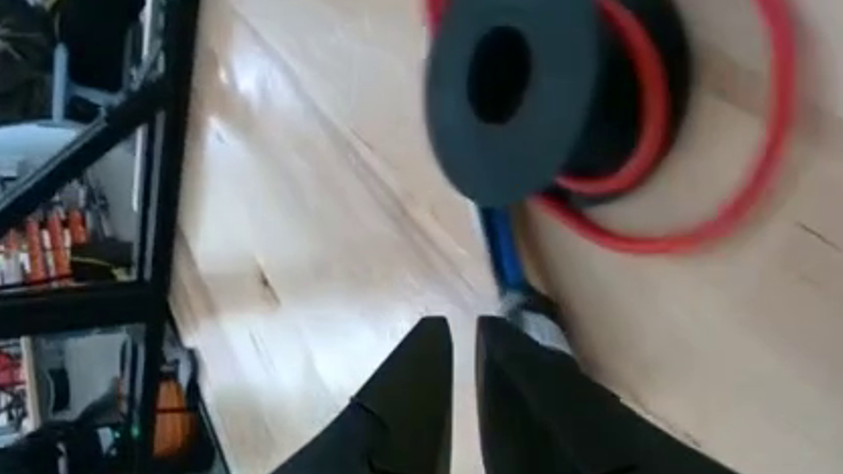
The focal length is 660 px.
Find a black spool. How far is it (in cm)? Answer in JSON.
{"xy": [533, 84], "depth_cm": 16.2}
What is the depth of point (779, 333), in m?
0.145
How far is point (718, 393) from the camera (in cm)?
15.8
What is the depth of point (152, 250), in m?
0.615
